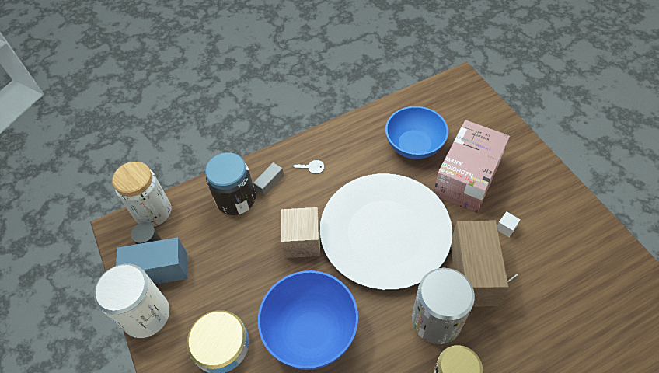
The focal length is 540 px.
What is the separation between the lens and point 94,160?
213.7 cm

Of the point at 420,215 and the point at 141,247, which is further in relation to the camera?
the point at 420,215

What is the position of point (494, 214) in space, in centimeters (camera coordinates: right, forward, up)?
(27.5, 89.8, -4.7)

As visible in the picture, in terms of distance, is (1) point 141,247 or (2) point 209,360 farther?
(1) point 141,247

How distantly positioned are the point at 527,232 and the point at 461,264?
0.162 m

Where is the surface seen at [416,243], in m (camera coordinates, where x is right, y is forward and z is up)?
(0.140, 0.871, -0.092)

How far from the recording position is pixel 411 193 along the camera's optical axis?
91.4 centimetres

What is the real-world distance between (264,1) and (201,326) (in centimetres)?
216.5

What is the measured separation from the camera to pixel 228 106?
226.4 centimetres

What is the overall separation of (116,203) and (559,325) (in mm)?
1680

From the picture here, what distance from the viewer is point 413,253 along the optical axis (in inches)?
33.90

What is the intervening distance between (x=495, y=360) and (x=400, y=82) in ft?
5.500

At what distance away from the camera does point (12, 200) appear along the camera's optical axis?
2.049 m

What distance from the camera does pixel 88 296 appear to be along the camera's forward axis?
5.964 feet

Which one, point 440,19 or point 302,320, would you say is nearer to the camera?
point 302,320

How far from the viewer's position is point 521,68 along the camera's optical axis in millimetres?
2307

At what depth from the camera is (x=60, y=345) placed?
1.729m
